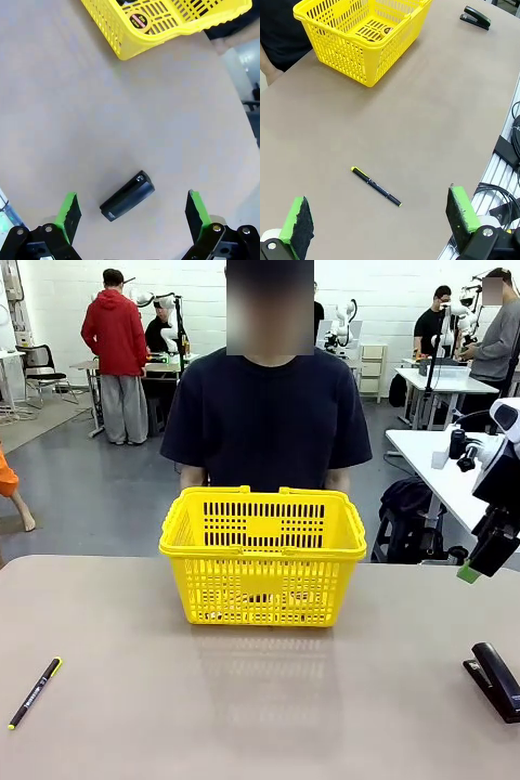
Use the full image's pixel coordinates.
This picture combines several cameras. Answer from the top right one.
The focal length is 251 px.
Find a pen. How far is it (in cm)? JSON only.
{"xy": [376, 185], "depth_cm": 52.1}
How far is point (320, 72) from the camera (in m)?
0.696
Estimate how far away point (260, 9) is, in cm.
68.9
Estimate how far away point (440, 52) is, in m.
0.742
